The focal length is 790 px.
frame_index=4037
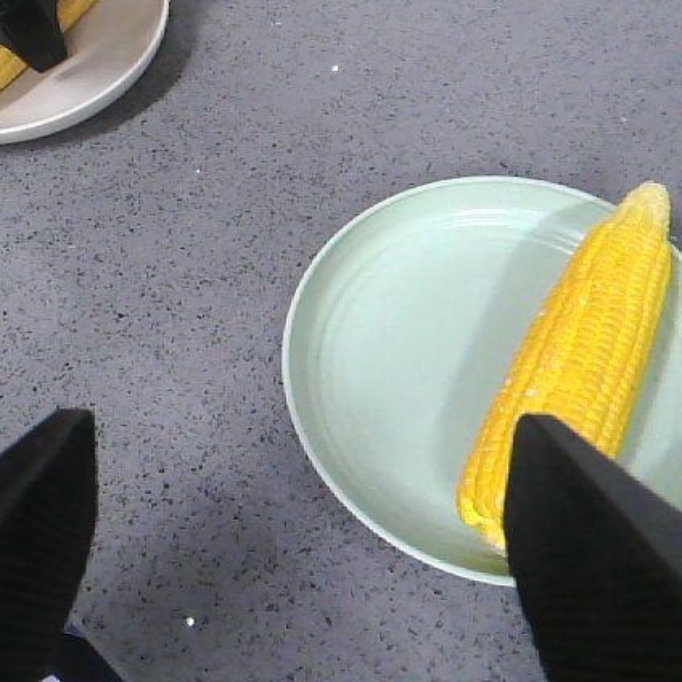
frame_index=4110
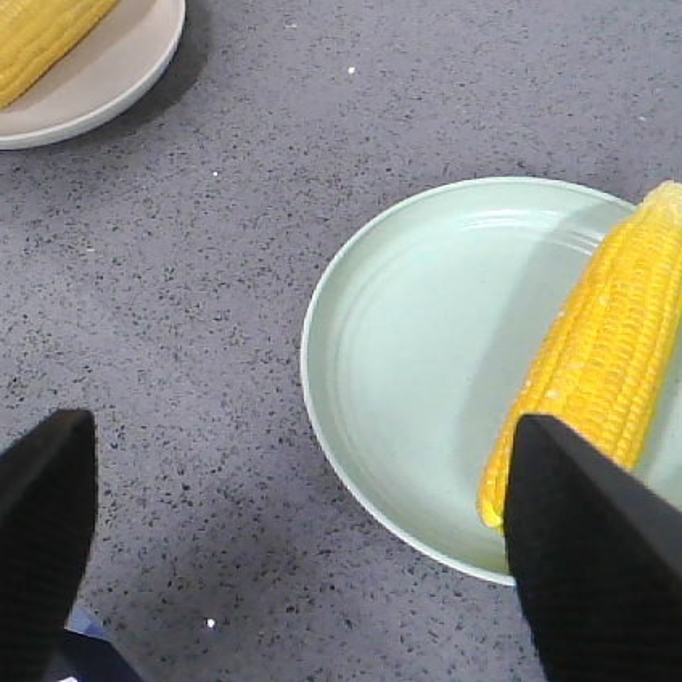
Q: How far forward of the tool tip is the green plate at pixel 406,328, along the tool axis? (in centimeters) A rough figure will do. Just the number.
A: 24
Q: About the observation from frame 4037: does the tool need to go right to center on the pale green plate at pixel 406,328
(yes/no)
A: yes
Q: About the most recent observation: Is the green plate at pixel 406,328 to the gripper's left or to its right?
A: right
